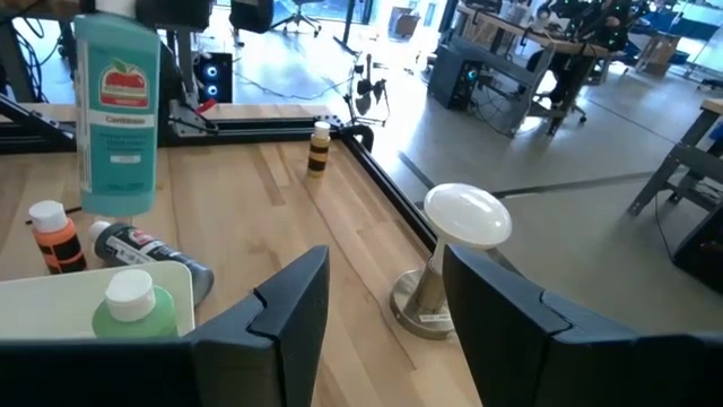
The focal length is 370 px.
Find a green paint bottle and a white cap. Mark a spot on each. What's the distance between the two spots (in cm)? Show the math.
Green paint bottle: pixel (119, 45), depth ≈ 23.7 cm
White cap: pixel (129, 293), depth ≈ 23.4 cm
Gap across the image ≈ 16.0 cm
Depth gap = 23.7 − 23.4 = 0.3 cm
Straight-line distance = √(gap across the image² + depth gap²) = √(16.0² + 0.3²) = 16.0 cm
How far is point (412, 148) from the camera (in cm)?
278.8
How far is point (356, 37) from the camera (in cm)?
498.8
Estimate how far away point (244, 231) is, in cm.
53.5
